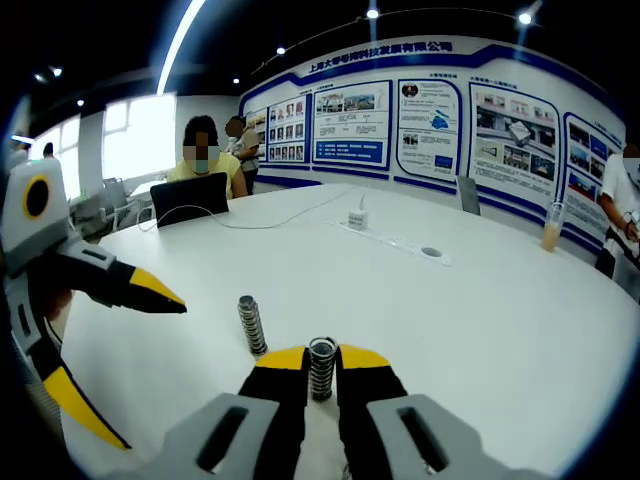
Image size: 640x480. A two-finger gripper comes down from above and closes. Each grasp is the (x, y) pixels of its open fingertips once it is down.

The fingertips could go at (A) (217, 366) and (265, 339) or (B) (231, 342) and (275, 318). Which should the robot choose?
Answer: B

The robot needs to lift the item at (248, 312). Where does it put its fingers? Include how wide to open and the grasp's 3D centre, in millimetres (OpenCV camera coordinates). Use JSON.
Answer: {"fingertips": [[231, 332], [274, 324]], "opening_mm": 36, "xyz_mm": [-57, 66, 155]}

